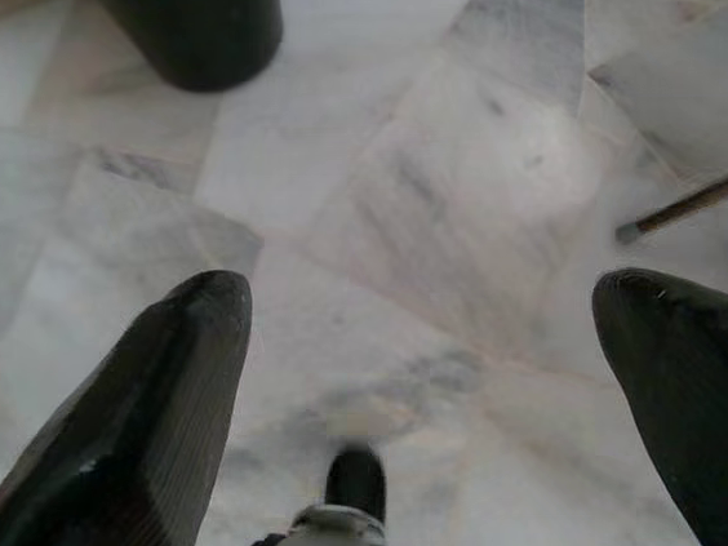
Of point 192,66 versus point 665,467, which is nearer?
point 665,467

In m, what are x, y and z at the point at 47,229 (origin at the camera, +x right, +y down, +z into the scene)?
(-0.490, -0.068, 0.790)

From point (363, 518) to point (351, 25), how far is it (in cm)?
73.1

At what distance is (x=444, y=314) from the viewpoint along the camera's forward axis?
2.335 ft

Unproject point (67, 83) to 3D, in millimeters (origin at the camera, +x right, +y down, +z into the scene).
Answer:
(-495, -317, 850)

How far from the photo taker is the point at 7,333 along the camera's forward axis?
0.741 metres

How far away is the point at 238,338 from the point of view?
92mm

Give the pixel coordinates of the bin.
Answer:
[187, 18]

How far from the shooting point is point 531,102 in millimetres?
785

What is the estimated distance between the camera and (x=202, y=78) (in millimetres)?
788

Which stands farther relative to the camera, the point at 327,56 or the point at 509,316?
the point at 327,56

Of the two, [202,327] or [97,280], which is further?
[97,280]

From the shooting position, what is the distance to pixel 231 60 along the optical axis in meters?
0.779

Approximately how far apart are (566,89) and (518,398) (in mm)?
459

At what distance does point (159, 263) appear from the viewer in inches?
29.34

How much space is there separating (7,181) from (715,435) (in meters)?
0.990

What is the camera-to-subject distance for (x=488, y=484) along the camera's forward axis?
65.9cm

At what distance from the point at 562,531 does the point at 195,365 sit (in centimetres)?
70.1
